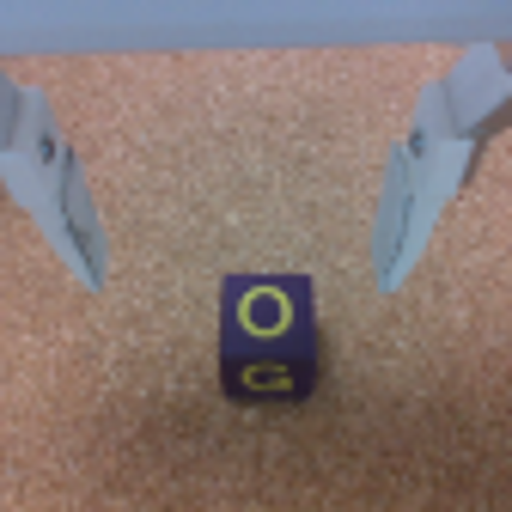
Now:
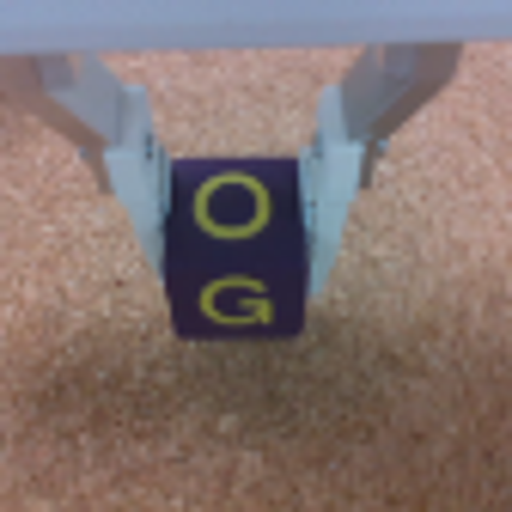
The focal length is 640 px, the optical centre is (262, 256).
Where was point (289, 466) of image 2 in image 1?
[303, 444]
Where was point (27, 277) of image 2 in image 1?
[64, 324]
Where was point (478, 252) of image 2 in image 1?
[423, 256]
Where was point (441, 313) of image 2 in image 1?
[401, 309]
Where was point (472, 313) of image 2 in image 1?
[424, 306]
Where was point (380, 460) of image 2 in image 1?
[371, 429]
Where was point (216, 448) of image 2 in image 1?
[245, 439]
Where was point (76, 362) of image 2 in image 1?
[120, 388]
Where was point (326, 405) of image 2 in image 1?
[323, 393]
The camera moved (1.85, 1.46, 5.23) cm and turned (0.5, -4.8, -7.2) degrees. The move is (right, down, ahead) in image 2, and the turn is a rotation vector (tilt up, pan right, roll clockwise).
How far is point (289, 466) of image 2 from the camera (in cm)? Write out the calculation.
Match in image 1: (303, 444)
Lens distortion: small
With the camera's turn undone = (303, 444) rotated by (-0.5, 4.8, 7.2) degrees = (333, 459)
Parallax in x = 333 - 289 = 44 px
Pixels from centre = 333 - 262 = 71 px
Depth = (focal length × move right - pixels from centre × move ahead) / parallax = (640 × 1.85 - 71 × 5.23) / 44 = (1184 - 371.33) / 44 = 812.67 / 44 = 18.5 cm
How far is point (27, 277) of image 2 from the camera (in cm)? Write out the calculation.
Match in image 1: (64, 324)
Lens distortion: small
With the camera's turn undone = (64, 324) rotated by (-0.5, 4.8, 7.2) degrees = (114, 307)
Parallax in x = 114 - 27 = 87 px
Pixels from centre = 114 - 262 = -148 px
Depth = (focal length × move right - pixels from centre × move ahead) / parallax = (640 × 1.85 - (-148) × 5.23) / 87 = (1184 - (-774.04)) / 87 = 1958.04 / 87 = 22.5 cm
